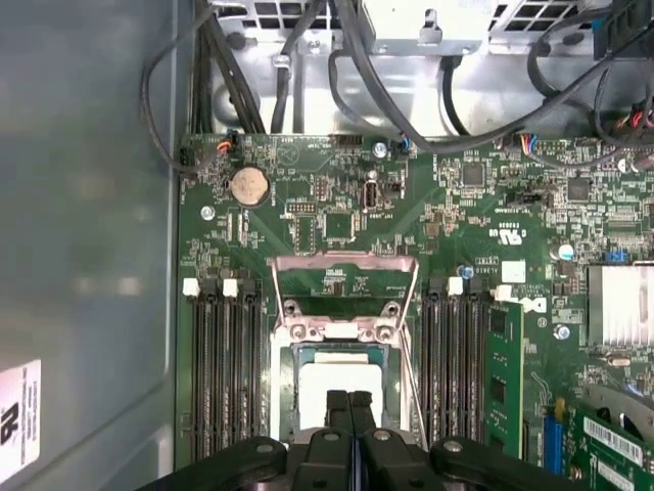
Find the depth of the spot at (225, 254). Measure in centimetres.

Looks like 22.3 cm.

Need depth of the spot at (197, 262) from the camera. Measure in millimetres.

About 223 mm from the camera.

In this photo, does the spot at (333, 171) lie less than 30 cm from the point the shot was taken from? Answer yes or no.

yes

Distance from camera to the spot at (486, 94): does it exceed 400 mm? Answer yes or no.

no

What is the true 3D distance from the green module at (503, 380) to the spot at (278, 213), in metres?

Best guess: 0.143 m.

